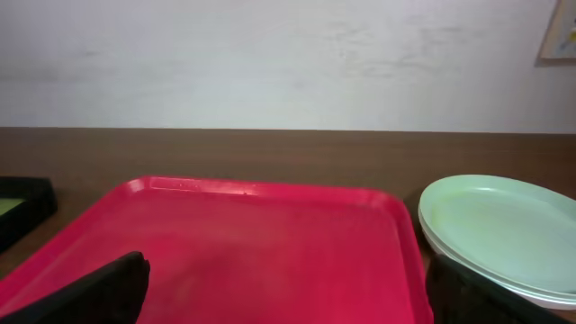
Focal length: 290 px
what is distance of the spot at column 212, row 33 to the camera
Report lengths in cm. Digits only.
57.0
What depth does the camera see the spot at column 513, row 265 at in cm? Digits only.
29.3
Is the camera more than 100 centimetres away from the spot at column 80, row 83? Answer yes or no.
No.
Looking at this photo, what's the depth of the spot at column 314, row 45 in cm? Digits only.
55.4
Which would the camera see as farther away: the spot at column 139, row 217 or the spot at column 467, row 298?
spot at column 139, row 217
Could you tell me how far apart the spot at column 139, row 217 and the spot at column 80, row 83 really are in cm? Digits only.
46.0
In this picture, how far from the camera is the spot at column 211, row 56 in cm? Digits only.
59.2
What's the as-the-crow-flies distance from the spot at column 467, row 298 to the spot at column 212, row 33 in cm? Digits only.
60.2
